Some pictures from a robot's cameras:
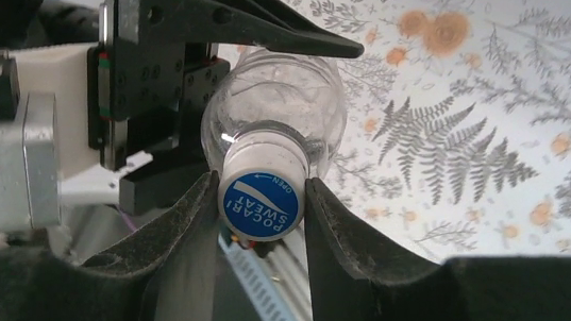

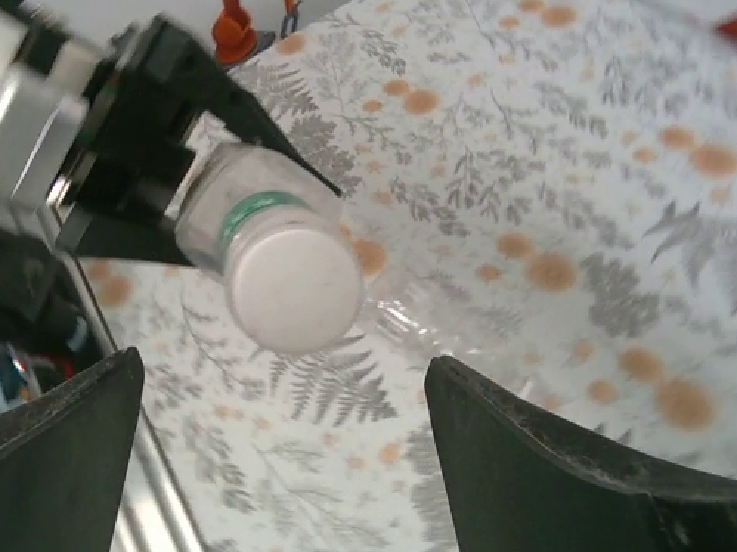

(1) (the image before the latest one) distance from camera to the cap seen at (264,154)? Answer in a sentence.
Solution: From where the picture was taken, the cap seen at (264,154) is about 14.2 cm away.
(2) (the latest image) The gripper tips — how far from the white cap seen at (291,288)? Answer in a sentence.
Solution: From the end effector fingertips to the white cap seen at (291,288) it is 2.5 cm.
